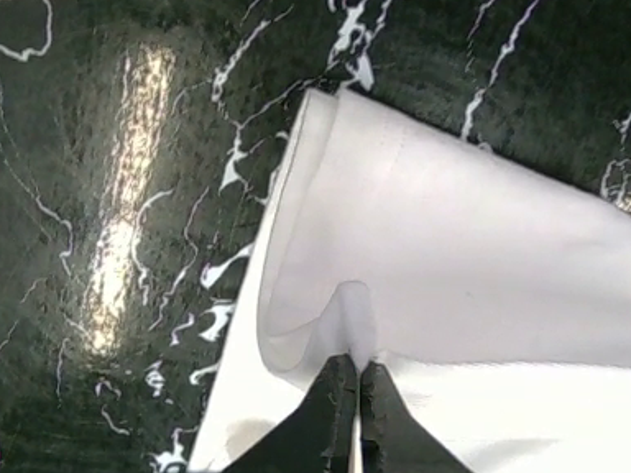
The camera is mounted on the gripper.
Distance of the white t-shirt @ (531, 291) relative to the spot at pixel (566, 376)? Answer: I'd say 35 mm.
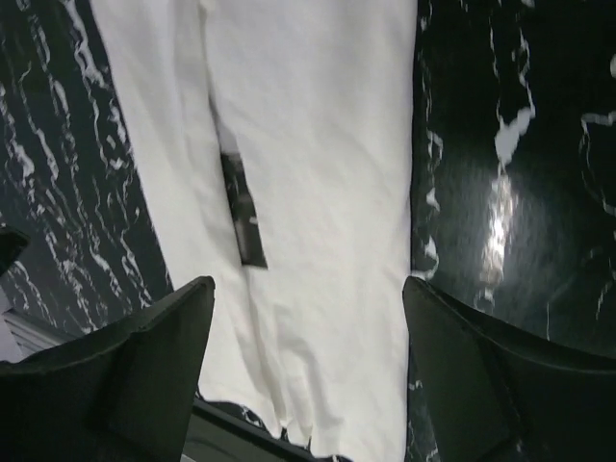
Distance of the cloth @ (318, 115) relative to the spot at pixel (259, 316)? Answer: I'd say 195 mm.
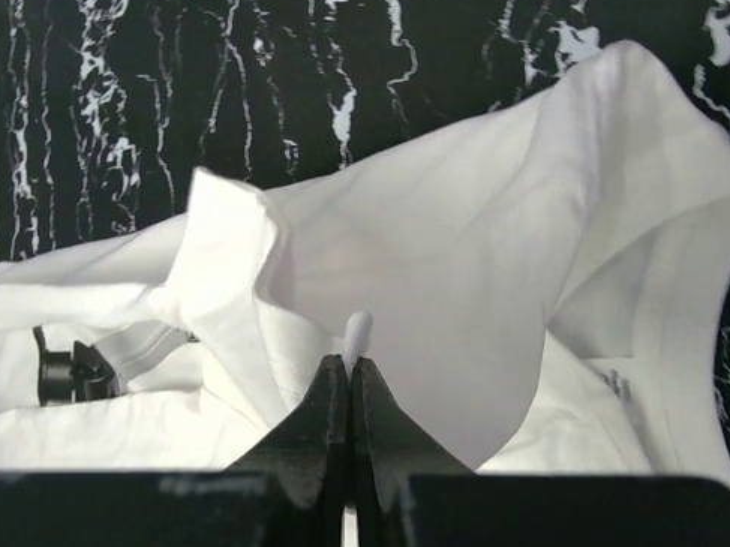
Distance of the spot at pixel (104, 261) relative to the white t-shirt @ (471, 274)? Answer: I'd say 266 mm.
